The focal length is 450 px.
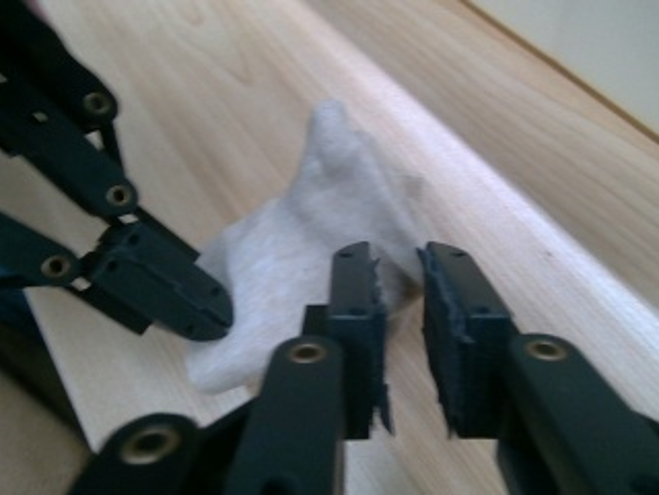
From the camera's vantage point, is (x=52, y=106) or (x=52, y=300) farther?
(x=52, y=300)

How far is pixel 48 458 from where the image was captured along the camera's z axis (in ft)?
0.591

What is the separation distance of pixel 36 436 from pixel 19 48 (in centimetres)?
15.4

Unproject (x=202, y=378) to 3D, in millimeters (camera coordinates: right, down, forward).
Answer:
(-36, 38, 132)

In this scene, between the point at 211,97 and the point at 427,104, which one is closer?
the point at 427,104

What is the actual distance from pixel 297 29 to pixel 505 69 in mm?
92

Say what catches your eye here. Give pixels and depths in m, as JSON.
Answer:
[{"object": "sock", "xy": [305, 234], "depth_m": 0.103}]

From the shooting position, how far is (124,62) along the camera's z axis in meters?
0.219

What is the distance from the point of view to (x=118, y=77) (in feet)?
0.711

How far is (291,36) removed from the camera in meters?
0.198

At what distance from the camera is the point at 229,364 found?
0.117 meters

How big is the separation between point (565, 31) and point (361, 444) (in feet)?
0.481

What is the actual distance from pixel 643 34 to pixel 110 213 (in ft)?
0.486

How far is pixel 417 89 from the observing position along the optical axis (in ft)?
0.566

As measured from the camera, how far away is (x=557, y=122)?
153 millimetres

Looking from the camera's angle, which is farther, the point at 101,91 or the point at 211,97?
the point at 211,97

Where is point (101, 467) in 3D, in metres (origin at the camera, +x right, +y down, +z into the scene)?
(-0.025, 0.024, 0.051)

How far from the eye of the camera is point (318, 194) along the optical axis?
9.6cm
